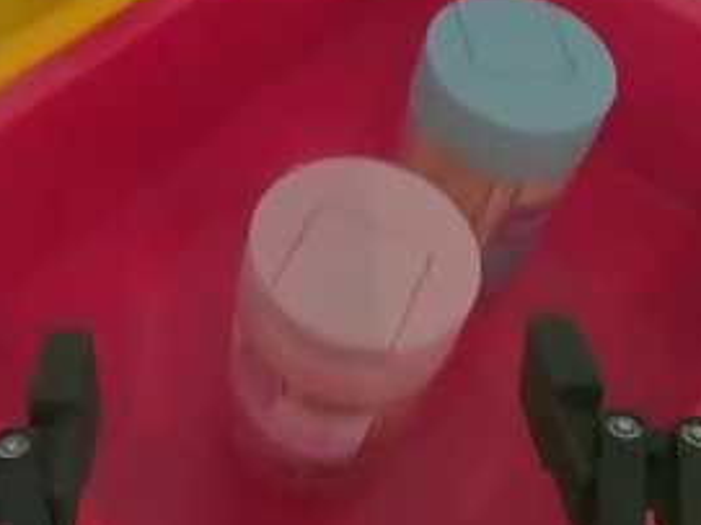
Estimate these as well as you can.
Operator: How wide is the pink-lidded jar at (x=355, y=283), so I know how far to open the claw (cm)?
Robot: 4.4
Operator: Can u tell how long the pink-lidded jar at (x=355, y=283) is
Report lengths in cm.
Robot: 7.0
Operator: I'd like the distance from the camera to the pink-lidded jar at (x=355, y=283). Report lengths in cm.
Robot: 20.3
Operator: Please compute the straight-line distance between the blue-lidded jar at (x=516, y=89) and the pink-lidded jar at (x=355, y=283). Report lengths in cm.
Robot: 7.2
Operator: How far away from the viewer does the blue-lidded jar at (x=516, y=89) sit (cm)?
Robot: 24.6
